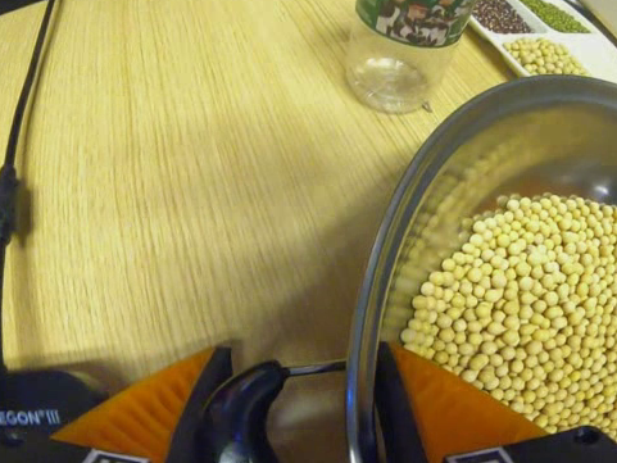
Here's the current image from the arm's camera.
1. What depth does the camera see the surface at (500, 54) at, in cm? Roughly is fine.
26 centimeters
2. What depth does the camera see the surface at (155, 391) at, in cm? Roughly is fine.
11 centimeters
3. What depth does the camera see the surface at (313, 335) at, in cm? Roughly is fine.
18 centimeters
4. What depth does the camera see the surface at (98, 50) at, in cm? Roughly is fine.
25 centimeters
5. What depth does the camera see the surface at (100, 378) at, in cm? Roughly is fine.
16 centimeters
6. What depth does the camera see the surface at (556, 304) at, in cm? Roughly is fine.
17 centimeters
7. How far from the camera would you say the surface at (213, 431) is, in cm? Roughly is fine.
10 centimeters
